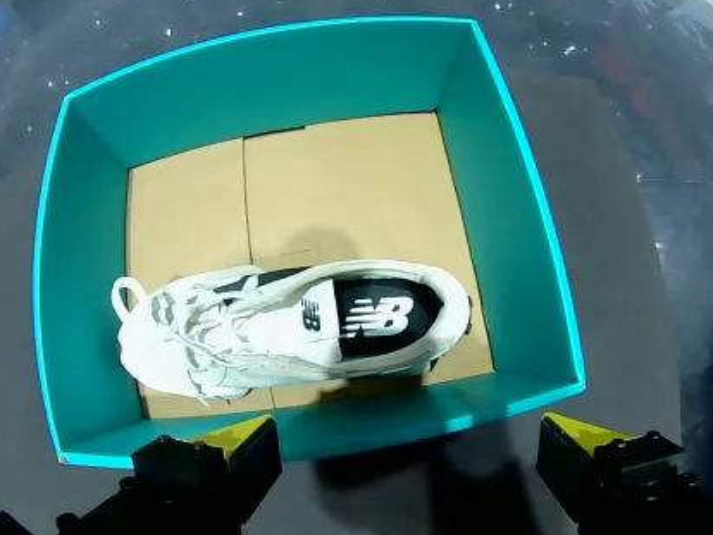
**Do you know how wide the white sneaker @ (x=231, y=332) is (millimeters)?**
About 73 mm, judging by the image.

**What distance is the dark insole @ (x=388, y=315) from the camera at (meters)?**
It's 0.280 m away.

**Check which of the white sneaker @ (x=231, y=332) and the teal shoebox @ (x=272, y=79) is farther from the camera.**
Farther: the teal shoebox

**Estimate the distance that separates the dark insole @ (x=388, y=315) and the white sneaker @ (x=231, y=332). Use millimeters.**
It's about 118 mm.

